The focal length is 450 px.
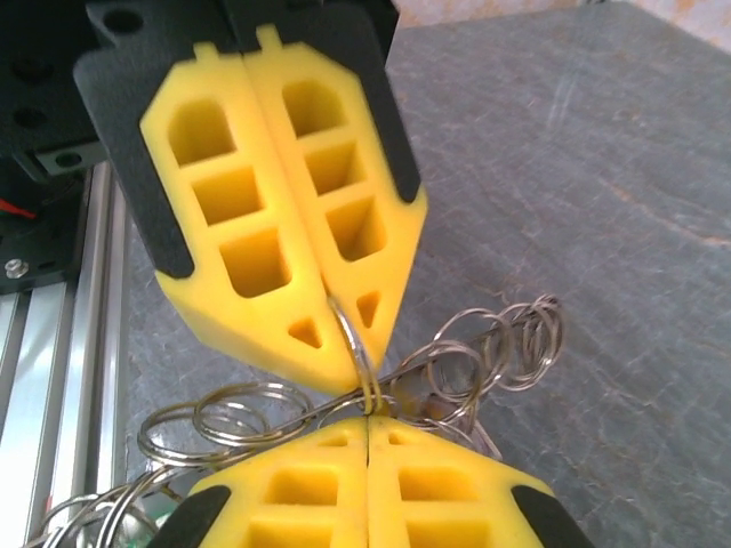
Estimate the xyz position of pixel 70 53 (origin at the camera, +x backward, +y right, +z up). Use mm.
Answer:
(-84, -57, 41)

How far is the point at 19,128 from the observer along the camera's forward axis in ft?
0.312

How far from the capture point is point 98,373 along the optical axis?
0.266 meters

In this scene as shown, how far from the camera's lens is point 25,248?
0.318 meters

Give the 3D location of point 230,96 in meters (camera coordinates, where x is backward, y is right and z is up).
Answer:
(-0.076, -0.024, 0.030)

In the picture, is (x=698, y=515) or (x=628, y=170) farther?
(x=628, y=170)

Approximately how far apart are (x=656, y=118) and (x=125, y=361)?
0.524 metres

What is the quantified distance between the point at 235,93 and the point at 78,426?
0.249 m

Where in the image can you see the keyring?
(353,337)

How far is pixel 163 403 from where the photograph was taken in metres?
0.253

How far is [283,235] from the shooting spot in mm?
77

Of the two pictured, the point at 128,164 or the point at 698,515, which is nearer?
the point at 128,164

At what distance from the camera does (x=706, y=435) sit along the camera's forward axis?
0.792 ft

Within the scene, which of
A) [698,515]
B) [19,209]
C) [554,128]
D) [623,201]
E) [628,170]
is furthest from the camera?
[554,128]

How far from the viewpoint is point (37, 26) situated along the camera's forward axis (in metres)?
0.078

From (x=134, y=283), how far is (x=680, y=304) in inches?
14.75

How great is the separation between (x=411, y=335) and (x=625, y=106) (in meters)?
0.372

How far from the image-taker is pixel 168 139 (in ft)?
0.237
